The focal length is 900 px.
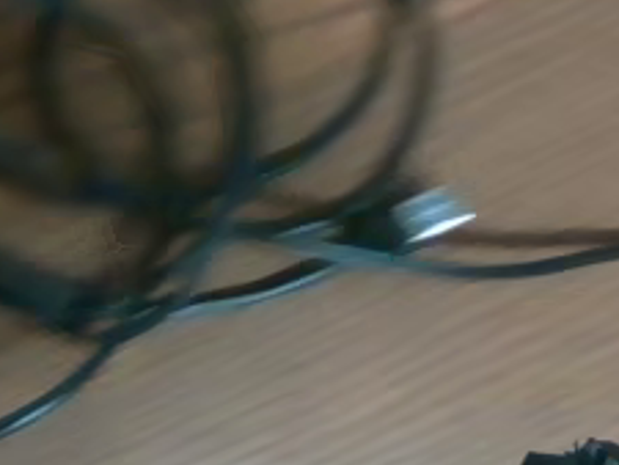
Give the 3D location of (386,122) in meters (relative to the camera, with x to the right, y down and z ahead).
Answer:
(0.022, -0.035, 0.286)

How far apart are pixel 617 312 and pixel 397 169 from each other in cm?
7.6

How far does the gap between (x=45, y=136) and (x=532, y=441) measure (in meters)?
0.169

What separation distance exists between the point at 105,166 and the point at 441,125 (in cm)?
10.5

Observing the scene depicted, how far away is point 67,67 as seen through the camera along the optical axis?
272mm

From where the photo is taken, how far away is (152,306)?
0.263 meters

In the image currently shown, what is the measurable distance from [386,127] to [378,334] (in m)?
0.063

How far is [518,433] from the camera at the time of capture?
0.276 meters

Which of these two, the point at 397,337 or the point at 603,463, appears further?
the point at 397,337

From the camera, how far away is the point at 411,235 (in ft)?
0.912

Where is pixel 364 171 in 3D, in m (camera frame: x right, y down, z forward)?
(0.015, -0.019, 0.282)

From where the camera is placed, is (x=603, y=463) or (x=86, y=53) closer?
(x=603, y=463)

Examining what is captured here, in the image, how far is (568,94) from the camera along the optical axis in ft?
0.976

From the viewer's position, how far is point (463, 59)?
294 millimetres

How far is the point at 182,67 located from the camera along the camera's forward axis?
0.278 m

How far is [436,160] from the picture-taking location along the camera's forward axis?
0.940ft

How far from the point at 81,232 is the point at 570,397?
15.1cm

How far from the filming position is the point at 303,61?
28.5 centimetres

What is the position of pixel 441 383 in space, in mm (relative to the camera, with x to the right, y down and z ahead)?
(36, 43, 275)
